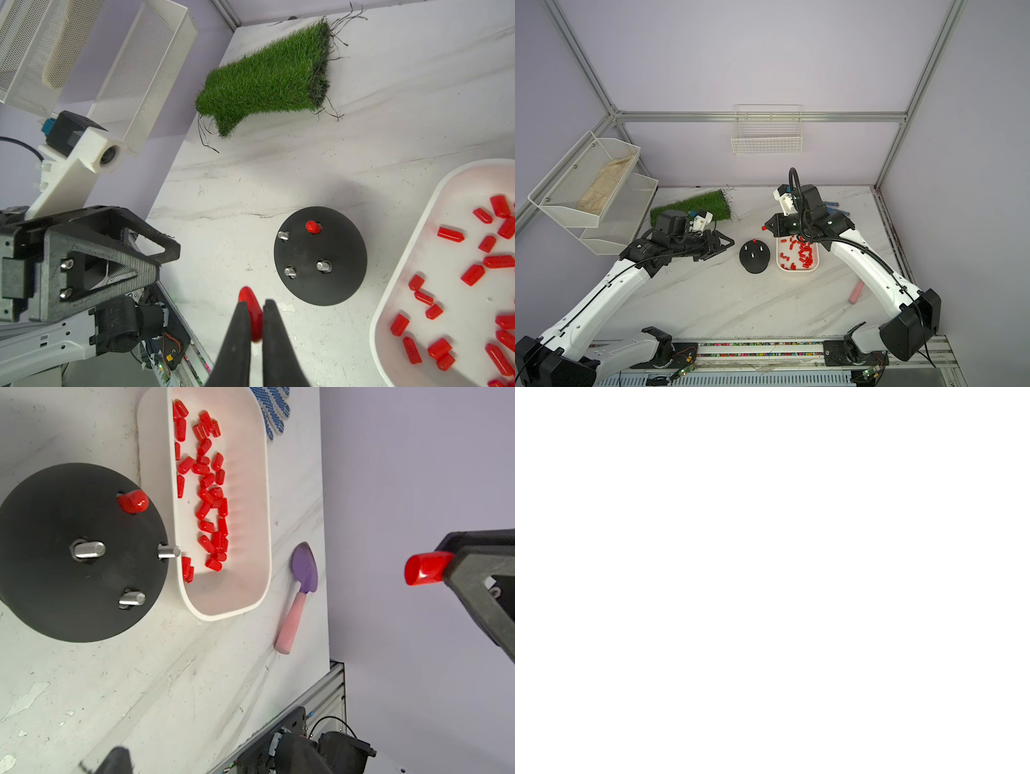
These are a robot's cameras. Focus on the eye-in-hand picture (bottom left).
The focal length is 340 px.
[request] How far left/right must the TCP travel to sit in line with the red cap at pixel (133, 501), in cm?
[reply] 5.1 cm to the left
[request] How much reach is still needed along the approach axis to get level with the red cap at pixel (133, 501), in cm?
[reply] 13.7 cm
